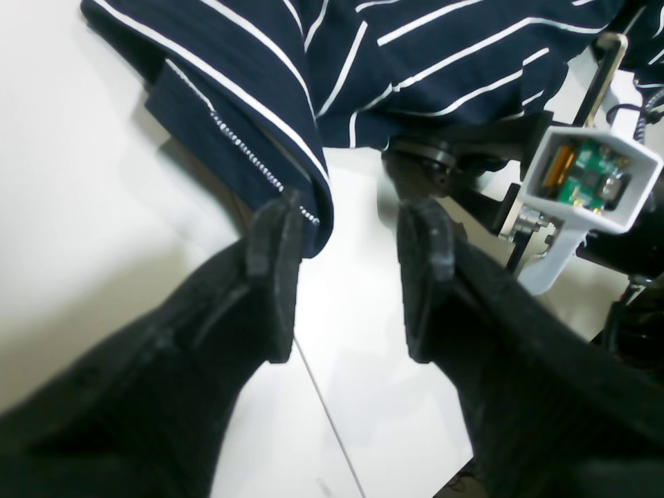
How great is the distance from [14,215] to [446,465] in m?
0.261

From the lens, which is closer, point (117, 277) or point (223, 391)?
point (223, 391)

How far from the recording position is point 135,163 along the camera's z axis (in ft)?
0.606

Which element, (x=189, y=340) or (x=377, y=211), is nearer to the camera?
(x=189, y=340)

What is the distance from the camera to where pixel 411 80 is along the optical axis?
0.700 ft

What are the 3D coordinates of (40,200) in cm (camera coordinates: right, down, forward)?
(-12.6, -2.1, 16.9)

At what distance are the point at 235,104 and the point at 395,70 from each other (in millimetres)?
96

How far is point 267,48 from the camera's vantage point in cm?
17.2

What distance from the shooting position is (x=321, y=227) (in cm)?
19.8

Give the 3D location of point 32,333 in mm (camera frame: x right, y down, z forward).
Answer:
(-124, 35, 162)

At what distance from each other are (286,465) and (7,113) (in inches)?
8.14

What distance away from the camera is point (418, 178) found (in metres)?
0.245

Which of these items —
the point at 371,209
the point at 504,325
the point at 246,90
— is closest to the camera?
the point at 504,325

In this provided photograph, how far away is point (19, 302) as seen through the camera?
0.162 meters

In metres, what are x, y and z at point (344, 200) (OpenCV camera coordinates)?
(0.008, -0.029, 0.225)

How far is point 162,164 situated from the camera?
189 millimetres

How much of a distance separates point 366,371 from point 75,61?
0.213m

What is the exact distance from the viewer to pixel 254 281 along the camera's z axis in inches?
3.12

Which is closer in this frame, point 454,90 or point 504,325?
point 504,325

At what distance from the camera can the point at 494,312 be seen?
67mm

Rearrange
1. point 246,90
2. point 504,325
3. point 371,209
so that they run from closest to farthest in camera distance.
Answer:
point 504,325, point 246,90, point 371,209

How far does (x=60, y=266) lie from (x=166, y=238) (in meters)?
0.043
